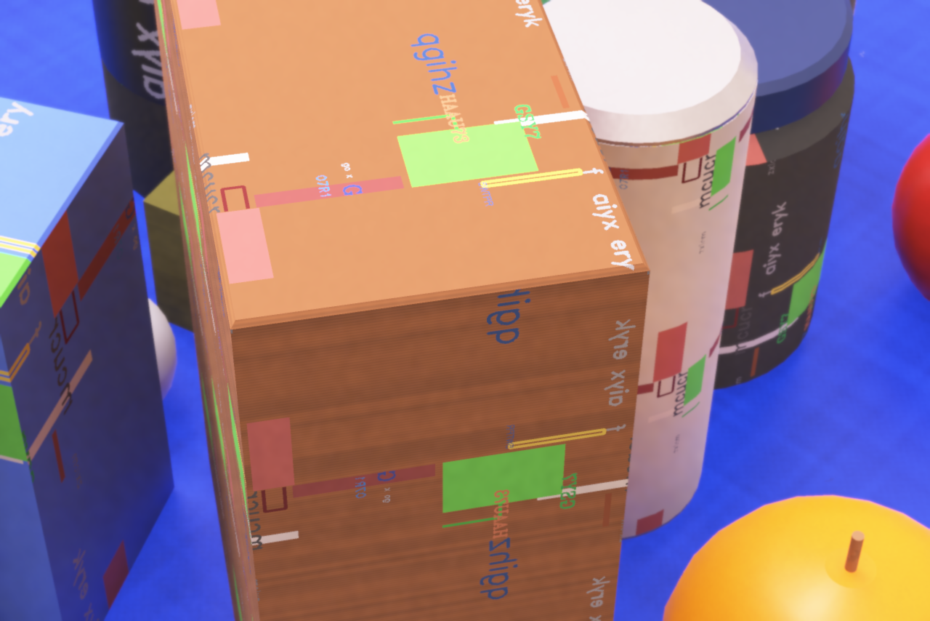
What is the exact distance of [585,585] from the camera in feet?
1.026

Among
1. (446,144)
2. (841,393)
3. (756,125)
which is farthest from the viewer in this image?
(841,393)

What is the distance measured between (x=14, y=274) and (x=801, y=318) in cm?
22.3

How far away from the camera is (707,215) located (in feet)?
1.377

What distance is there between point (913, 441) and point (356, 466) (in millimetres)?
270

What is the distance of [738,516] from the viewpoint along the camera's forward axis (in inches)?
19.62

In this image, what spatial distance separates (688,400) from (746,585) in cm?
6.6

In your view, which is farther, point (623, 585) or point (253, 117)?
point (623, 585)

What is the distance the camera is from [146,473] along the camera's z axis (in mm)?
479

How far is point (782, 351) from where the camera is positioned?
1.720 ft

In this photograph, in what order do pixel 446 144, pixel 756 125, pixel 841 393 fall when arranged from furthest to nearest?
pixel 841 393 > pixel 756 125 > pixel 446 144

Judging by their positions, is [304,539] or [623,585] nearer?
[304,539]

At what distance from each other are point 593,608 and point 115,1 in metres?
0.276

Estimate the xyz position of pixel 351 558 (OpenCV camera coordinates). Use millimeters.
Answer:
(-17, 37, 296)

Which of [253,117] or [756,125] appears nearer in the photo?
[253,117]

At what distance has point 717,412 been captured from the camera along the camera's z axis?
0.523 meters

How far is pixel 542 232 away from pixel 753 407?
265mm

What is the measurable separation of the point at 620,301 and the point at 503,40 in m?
0.053

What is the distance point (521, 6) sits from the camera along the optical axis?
307mm

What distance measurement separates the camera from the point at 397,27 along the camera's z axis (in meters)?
0.303

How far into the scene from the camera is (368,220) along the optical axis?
0.272m

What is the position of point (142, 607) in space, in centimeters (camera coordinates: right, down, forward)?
(-7.7, 7.1, 47.6)

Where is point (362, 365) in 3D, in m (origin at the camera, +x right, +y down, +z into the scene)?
(-0.014, 0.007, 0.268)
